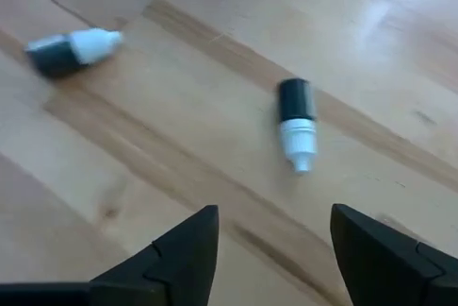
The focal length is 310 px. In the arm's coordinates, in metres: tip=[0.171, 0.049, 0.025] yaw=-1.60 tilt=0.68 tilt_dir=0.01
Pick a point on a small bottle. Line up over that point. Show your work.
Small bottle: pixel (60, 53)
Where the gripper would land: (276, 235)
Error right in the image ≈ -0.115 m
Error up in the image ≈ 0.093 m
Image right, in the arm's axes = (cos(yaw), sin(yaw)) = (cos(-1.60), sin(-1.60)) = (-0.029, -1.000)
Image up, in the arm's axes = (-sin(yaw), cos(yaw)) = (1.000, -0.029)
Move = error right * image right + error up * image up = -0.115 * (-0.029, -1.000) + 0.093 * (1.000, -0.029) = (0.096, 0.112) m
Target = tip + move = (0.171, 0.049) + (0.096, 0.112) = (0.267, 0.161) m
Distance to move = sqrt(0.096^2 + 0.112^2) = 0.148 m
Already lined up (within 0.02 m)? 0.148 >= 0.02, so no
